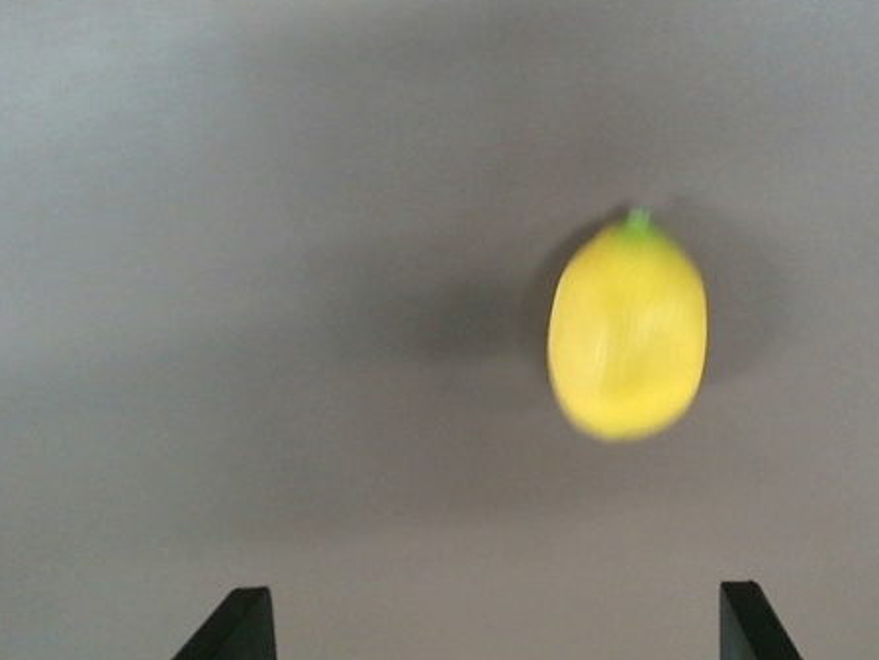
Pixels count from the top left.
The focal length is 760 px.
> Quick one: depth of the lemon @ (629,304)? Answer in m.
0.274 metres.
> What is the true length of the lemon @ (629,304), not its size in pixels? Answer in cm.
8.7 centimetres.
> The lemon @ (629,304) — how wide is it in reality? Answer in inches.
2.3 inches.
